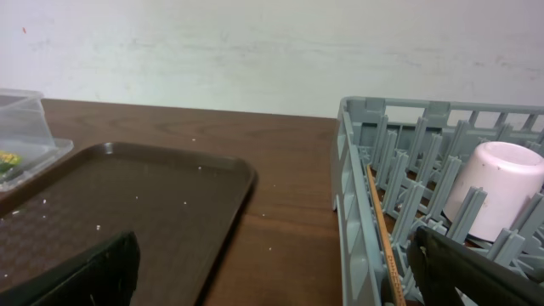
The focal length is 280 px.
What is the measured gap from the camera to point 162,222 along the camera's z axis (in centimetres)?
33.3

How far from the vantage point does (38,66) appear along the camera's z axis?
26.58 inches

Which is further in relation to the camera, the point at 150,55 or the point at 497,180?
the point at 150,55

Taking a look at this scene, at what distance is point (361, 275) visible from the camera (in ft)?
0.62

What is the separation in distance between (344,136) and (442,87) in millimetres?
332

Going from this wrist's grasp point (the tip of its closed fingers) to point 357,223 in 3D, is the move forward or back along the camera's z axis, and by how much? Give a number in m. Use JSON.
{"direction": "forward", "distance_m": 0.135}

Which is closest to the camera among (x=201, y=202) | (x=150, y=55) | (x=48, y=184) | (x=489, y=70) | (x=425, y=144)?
(x=201, y=202)

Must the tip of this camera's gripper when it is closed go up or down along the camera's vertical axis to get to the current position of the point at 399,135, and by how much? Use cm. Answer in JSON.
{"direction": "up", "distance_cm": 6.1}

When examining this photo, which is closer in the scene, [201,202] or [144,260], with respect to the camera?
[144,260]

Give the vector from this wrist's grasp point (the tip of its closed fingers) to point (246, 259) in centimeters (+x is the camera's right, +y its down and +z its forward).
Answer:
(-2.4, 7.9, 19.6)

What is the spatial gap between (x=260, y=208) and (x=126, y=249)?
277 millimetres

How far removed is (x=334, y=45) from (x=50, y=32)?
0.64 meters

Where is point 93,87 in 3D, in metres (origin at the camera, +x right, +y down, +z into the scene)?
(-0.434, -0.158, 0.677)

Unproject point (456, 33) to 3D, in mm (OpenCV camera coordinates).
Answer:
(337, -213, 491)

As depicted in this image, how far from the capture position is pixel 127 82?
2.142ft

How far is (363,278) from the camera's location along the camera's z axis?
18.4cm

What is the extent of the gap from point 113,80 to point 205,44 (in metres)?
0.26

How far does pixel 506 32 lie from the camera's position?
1.571 feet

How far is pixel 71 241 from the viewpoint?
306mm

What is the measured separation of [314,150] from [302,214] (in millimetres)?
166

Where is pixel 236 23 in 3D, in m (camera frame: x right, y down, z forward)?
(-0.065, -0.256, 0.548)

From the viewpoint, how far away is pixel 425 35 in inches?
19.73

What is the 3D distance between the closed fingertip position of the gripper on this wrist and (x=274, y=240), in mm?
228

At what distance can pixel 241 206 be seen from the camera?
14.31 inches

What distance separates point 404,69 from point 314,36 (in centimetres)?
18.5

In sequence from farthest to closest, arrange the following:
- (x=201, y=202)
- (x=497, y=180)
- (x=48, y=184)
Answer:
(x=48, y=184) > (x=201, y=202) > (x=497, y=180)
